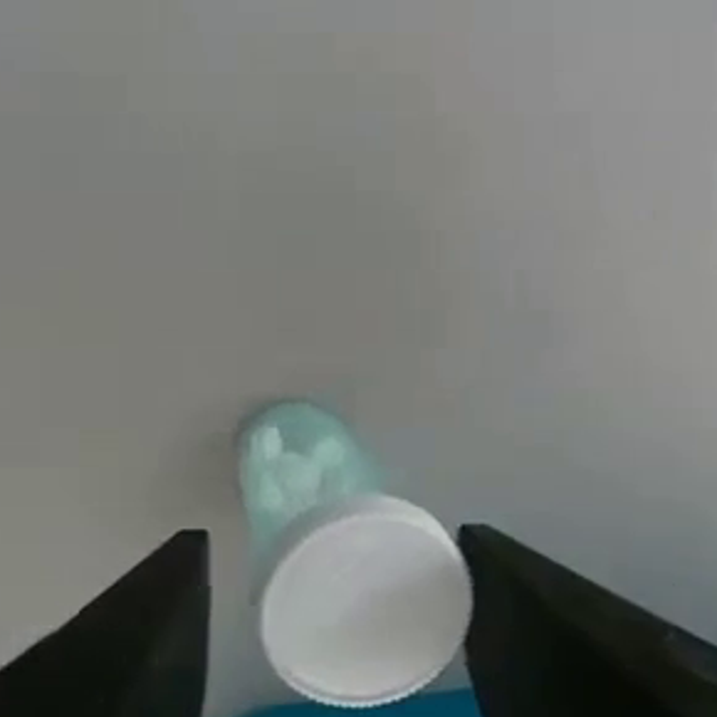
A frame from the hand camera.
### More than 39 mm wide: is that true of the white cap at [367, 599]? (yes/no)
No.

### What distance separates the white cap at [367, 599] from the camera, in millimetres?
Approximately 88 mm.

